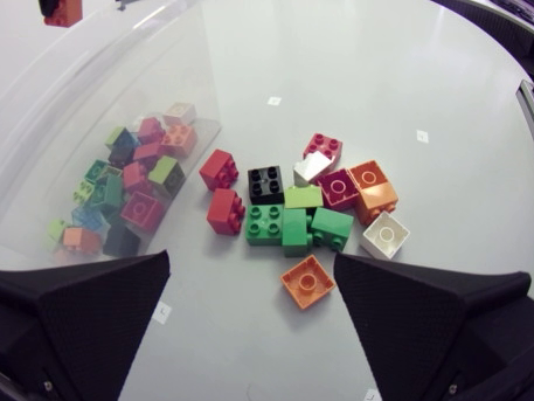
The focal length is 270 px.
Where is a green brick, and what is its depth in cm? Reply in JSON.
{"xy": [265, 214], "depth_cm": 22.9}
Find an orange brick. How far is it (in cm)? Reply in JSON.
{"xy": [306, 281], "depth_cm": 19.9}
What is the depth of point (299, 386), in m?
0.17
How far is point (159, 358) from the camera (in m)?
0.19
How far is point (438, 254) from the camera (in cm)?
19.6
